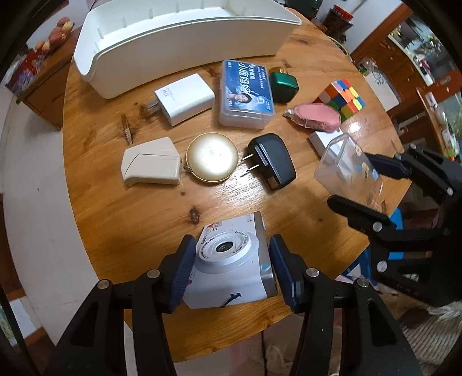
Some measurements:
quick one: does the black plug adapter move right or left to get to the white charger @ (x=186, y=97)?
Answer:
left
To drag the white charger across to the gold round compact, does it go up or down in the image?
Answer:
down
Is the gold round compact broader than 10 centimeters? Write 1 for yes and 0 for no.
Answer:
0
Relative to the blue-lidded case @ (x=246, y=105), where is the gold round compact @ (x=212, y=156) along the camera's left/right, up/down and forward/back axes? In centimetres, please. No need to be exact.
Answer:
left 3 centimeters / down 5 centimeters / forward 0 centimeters
